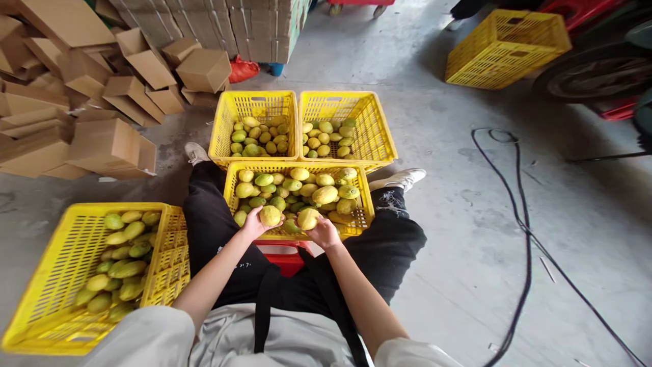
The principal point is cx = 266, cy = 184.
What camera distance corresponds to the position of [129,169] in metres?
0.786

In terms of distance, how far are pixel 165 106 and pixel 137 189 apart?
683 millimetres

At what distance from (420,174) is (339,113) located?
0.549 meters

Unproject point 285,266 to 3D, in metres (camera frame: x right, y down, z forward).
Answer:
(0.050, 0.282, 0.410)

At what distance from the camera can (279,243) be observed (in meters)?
0.631

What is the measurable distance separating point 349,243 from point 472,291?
0.775m

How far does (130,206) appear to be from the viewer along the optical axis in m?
0.600

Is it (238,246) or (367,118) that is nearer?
(238,246)

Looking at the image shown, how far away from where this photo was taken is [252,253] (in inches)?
16.19

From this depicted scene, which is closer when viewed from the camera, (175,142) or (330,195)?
(330,195)

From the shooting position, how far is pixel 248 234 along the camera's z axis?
40.7 cm

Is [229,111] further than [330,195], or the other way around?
[229,111]

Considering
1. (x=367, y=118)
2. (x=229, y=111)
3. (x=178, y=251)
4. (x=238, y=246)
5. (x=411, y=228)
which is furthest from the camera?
(x=229, y=111)

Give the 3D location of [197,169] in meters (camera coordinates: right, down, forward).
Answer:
(-0.317, -0.088, 0.726)

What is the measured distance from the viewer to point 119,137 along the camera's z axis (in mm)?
703

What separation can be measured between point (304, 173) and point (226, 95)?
0.604m

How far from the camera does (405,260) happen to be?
0.376 m

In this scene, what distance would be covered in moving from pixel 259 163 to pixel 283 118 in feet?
1.404

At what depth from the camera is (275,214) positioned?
434mm

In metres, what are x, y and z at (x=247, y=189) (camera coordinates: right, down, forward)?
(-0.072, 0.028, 0.610)

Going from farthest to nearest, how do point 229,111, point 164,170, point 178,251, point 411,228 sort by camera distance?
1. point 164,170
2. point 229,111
3. point 178,251
4. point 411,228

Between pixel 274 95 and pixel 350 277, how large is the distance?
0.912 m

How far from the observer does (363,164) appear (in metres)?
0.580
